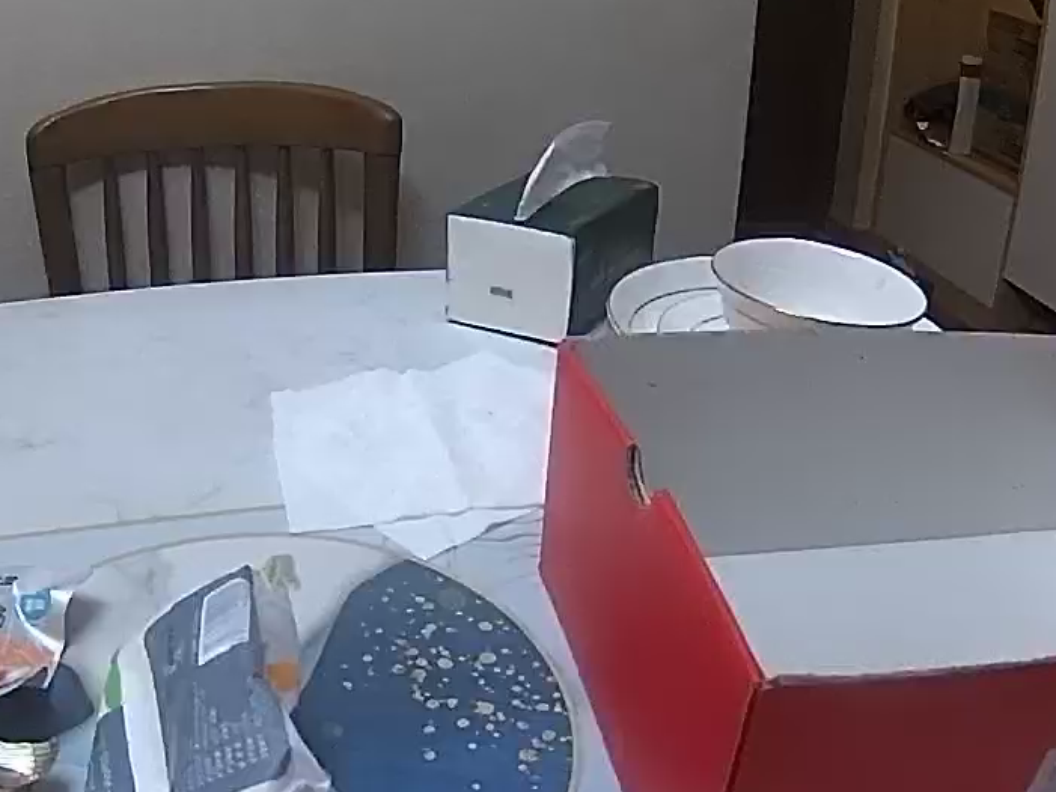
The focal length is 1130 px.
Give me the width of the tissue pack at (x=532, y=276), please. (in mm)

90 mm

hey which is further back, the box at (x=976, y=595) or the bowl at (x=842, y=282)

the bowl

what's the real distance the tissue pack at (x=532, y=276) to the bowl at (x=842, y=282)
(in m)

0.185 m

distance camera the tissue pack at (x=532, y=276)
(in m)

0.656 m

